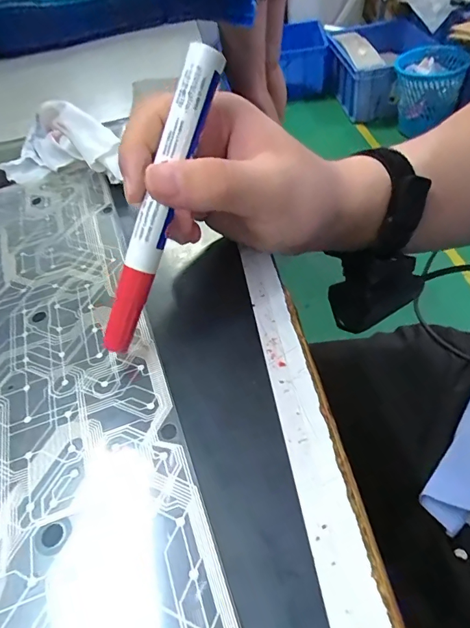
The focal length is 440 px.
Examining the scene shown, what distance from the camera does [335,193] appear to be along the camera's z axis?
22.5 cm

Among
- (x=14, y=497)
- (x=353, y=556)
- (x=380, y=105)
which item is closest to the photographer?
(x=353, y=556)

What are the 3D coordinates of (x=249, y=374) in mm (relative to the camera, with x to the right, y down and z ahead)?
(7, 29, 212)

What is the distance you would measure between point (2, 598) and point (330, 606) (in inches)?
4.58

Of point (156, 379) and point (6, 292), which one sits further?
point (6, 292)

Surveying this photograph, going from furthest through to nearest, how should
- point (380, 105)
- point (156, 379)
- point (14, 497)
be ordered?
point (380, 105) > point (156, 379) > point (14, 497)

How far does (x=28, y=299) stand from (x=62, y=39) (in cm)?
47.9

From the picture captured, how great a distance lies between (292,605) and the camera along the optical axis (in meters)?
0.147

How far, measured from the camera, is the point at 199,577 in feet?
0.513

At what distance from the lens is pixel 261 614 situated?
0.479 feet

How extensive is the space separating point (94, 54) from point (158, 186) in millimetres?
471

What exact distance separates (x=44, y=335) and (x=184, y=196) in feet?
0.401

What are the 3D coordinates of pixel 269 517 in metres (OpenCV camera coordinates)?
(0.013, 0.077, 0.167)

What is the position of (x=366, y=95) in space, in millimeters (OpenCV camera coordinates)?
(687, -1141, 2287)

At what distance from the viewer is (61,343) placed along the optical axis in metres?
0.238

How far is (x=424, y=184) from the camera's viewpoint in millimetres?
261

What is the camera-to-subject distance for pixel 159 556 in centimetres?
16.2

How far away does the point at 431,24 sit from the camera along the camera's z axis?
6.682ft

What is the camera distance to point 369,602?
146 millimetres

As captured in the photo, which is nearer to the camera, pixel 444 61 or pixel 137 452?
pixel 137 452

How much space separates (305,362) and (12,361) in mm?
154

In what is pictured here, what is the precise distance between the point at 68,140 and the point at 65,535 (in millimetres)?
290

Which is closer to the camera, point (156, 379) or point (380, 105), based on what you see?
point (156, 379)
